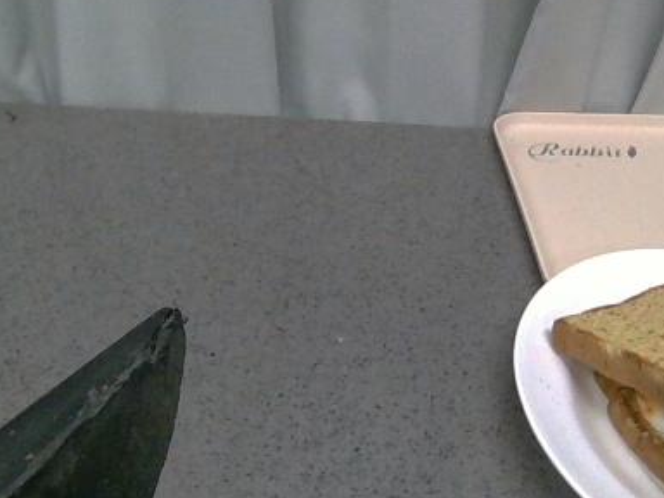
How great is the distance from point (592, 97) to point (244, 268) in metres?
0.37

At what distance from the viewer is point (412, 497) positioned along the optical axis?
0.33 metres

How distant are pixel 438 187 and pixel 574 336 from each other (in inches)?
8.78

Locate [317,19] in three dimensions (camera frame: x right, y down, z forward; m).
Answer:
(-0.012, -0.200, 0.594)

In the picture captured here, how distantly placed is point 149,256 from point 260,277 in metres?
0.08

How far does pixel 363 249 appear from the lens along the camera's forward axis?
488 mm

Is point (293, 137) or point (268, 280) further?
point (293, 137)

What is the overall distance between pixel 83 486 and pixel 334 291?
1.238 ft

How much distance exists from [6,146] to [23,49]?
0.11 meters

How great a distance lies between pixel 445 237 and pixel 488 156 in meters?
0.13

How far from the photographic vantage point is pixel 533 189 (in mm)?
551

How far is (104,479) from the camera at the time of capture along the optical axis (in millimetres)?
82

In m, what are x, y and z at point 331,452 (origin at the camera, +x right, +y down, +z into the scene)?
(0.000, 0.102, 0.355)

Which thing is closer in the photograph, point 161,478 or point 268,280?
point 161,478

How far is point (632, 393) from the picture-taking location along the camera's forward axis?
0.34 m

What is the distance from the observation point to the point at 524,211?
504 mm

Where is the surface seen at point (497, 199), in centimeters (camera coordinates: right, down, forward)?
(13.2, -3.9, 53.9)

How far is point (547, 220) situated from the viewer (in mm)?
517

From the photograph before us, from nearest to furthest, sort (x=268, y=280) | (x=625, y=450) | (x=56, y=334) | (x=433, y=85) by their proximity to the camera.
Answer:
1. (x=625, y=450)
2. (x=56, y=334)
3. (x=268, y=280)
4. (x=433, y=85)

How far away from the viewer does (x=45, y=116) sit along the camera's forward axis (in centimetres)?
64.7

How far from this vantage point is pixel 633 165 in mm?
580

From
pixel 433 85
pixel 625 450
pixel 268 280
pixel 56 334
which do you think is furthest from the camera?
pixel 433 85

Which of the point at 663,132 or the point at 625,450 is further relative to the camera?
the point at 663,132
